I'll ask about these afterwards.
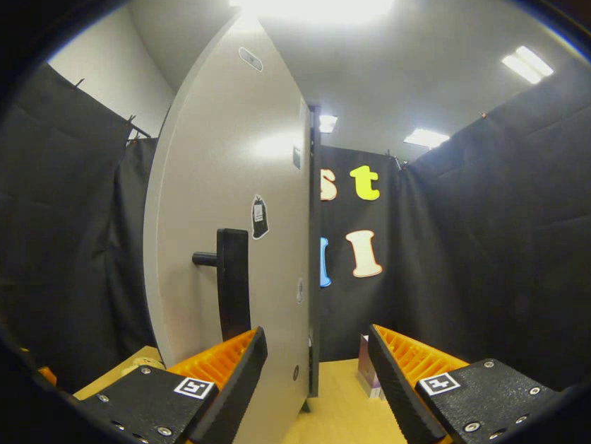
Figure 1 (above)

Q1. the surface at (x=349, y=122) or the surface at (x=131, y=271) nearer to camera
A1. Closer: the surface at (x=131, y=271)

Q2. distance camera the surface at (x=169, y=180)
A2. Looks like 117 mm.

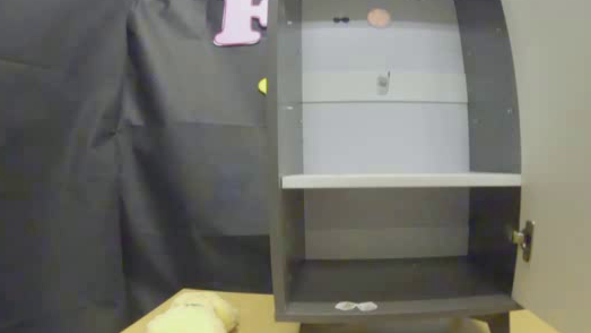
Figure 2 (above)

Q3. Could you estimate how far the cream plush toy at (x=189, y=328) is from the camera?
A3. It's roughly 541 mm from the lens.

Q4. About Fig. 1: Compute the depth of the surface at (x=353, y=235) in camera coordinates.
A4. I'd estimate 1298 mm.

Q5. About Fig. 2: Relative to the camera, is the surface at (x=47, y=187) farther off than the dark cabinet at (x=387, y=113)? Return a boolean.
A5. true

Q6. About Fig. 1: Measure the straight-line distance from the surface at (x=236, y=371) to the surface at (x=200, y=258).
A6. Just about 81 mm.

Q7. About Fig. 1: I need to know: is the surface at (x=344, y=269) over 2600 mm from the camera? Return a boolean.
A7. false

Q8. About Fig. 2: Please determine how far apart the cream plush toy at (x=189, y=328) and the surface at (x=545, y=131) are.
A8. About 649 mm apart.

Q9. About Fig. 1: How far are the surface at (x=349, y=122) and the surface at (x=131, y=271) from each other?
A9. approx 3278 mm

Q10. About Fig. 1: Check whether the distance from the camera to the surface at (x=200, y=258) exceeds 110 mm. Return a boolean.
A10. true

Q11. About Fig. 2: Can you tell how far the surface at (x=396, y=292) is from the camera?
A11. About 513 mm.

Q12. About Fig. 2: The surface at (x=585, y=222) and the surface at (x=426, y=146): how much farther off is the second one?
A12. Something like 479 mm.

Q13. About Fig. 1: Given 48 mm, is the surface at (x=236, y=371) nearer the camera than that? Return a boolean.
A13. false

